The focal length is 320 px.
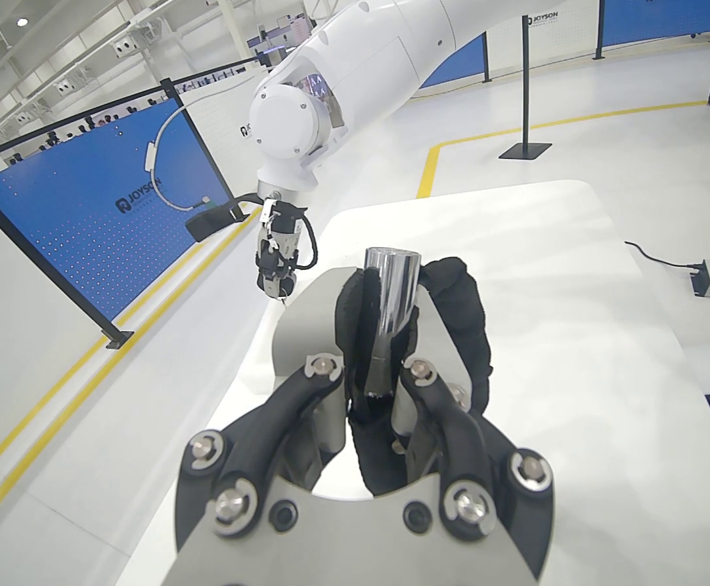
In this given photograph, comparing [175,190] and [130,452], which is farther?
[175,190]

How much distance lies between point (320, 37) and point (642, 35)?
18.546 ft

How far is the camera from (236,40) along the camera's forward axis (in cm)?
464.1

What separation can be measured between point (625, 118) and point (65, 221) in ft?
12.70

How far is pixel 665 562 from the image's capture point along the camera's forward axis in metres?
0.21

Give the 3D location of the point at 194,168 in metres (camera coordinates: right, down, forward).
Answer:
(-1.294, -1.005, 2.497)

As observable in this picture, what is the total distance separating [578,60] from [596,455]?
219.09 inches

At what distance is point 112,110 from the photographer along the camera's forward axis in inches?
75.07

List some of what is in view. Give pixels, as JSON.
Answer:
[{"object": "looped black lock cable", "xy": [469, 324]}, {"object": "single black cable lock", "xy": [391, 301]}]

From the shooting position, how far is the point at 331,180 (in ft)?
10.18

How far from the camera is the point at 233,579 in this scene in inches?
1.95

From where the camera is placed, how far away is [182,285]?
2268 mm

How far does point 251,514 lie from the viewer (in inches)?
2.26

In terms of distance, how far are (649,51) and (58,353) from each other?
6616mm

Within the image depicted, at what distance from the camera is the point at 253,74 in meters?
3.14

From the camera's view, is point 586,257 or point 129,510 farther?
point 129,510

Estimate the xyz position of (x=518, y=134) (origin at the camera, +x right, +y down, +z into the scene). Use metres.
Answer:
(1.380, -1.339, 2.605)

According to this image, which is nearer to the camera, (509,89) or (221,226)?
(221,226)
